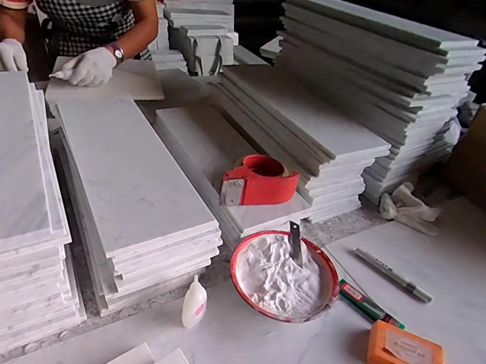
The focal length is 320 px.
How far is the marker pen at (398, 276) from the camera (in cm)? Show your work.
Opposite edges: (355, 248), (431, 301)
True size across the line of sight: about 16.8 cm
Size in the image = sqrt((431 - 355)^2 + (301 - 248)^2) = 93 px
Depth = focal length * true size / size in the image = 320 * 16.8 / 93 = 57.8 cm
